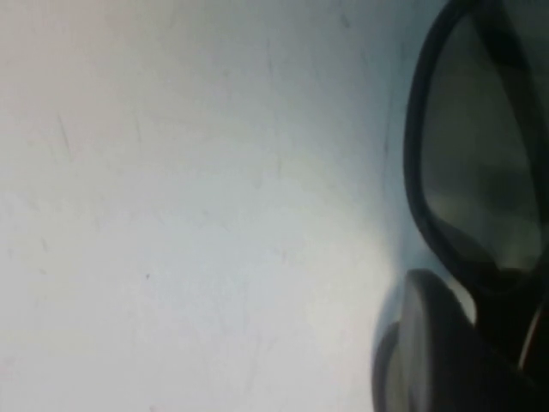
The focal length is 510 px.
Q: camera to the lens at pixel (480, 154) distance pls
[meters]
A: Around 0.11 meters
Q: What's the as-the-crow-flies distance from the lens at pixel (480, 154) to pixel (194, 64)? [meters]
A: Around 0.07 meters
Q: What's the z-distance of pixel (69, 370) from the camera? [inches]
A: Around 6 inches
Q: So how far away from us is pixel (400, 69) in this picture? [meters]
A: Around 0.11 meters
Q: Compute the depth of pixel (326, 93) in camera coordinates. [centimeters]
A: Around 12 centimeters
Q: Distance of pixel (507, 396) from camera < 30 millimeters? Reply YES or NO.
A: NO
